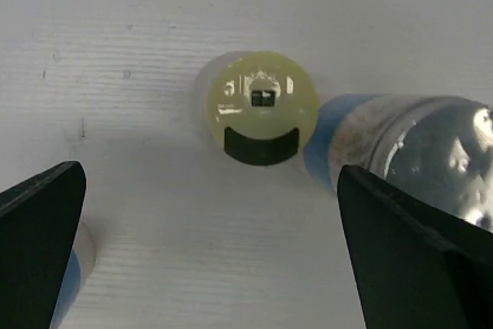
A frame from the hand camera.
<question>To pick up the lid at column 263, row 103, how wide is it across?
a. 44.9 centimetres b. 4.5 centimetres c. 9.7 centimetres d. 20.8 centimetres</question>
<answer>b.</answer>
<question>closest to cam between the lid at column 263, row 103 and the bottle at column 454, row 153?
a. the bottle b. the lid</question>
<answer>a.</answer>
